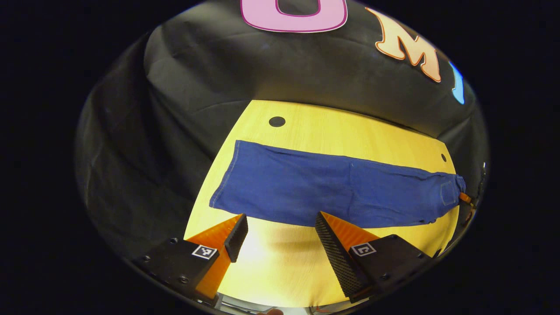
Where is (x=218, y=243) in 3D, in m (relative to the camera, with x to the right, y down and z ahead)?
(-0.044, 0.068, 0.077)

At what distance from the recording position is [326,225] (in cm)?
10.6

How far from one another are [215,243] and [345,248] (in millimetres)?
90

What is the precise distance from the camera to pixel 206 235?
8.4 cm

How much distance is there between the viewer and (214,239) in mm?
81

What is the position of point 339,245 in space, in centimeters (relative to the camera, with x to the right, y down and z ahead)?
(4.1, 6.8, 7.4)

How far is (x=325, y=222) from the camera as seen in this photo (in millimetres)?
114

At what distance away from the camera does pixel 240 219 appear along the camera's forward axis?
0.122 m

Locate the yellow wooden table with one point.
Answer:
(332, 131)

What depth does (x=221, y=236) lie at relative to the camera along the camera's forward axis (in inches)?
3.41

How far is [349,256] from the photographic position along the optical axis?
58 millimetres

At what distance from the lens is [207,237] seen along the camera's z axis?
0.081 meters
